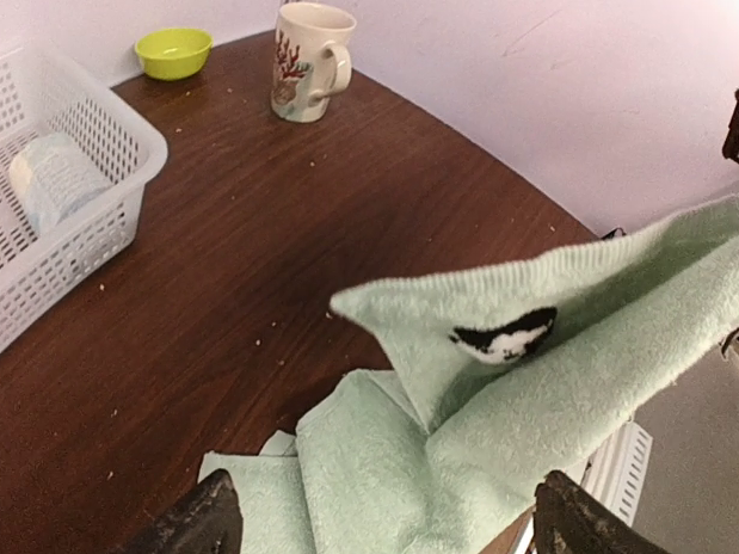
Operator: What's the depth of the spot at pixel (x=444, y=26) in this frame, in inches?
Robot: Approximately 21.8 inches
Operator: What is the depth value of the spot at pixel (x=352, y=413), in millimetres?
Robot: Approximately 288 millimetres
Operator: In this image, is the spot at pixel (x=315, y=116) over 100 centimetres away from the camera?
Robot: No
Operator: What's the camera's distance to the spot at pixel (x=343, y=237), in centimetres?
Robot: Approximately 40.4 centimetres
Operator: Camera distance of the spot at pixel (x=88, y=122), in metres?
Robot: Approximately 0.304 metres
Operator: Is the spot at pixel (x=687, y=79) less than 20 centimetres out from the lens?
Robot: No
